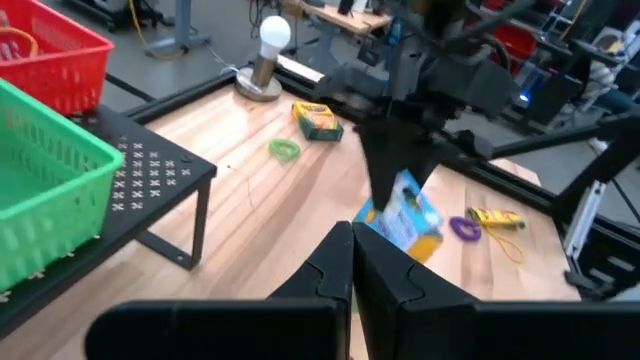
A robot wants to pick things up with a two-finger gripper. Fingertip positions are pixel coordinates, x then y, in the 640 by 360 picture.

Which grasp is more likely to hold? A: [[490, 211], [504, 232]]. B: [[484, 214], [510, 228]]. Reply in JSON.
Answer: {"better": "A", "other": "too_narrow"}

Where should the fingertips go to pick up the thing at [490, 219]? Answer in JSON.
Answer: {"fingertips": [[486, 206], [505, 236]]}

